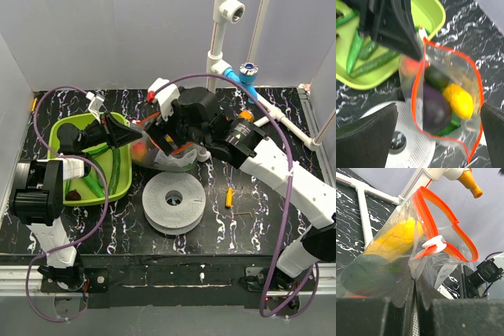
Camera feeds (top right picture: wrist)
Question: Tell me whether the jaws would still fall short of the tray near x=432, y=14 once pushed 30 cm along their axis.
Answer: yes

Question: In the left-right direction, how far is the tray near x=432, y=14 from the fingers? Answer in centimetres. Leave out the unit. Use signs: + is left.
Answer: +1.5

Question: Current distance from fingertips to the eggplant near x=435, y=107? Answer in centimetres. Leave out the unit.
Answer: 11.9

